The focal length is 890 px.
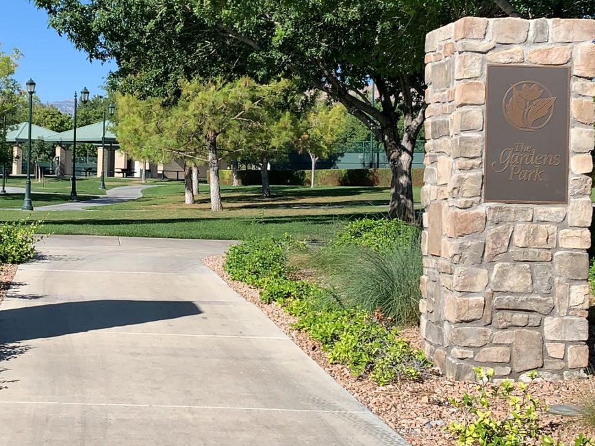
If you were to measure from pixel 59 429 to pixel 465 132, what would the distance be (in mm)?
3823

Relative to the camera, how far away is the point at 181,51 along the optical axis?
19.2 meters

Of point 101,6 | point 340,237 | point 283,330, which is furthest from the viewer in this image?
point 101,6

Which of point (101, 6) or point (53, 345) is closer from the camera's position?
point (53, 345)

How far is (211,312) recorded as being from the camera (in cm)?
988

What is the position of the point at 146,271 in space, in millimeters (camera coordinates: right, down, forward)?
(-2225, 726, 13006)

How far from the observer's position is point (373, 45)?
1708cm

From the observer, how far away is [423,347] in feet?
26.4

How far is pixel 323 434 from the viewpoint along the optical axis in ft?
19.0

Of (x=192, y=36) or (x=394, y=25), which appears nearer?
(x=394, y=25)

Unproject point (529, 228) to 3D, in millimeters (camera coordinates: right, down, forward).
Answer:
(1786, 35, 7360)

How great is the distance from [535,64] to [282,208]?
25340 millimetres

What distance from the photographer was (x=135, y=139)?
33.1 metres

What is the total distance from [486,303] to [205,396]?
2.35 metres

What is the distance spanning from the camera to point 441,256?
293 inches

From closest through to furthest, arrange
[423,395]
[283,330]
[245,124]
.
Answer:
[423,395] → [283,330] → [245,124]

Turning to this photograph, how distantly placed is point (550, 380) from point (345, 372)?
5.18 feet

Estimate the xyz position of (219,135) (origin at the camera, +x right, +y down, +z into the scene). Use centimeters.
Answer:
(-269, -303, 3052)

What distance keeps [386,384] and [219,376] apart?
4.21ft

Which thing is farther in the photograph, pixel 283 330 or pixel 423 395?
pixel 283 330

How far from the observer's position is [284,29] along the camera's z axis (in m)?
14.8

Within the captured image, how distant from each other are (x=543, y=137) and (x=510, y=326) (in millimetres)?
1502

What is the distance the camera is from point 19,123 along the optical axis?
158ft
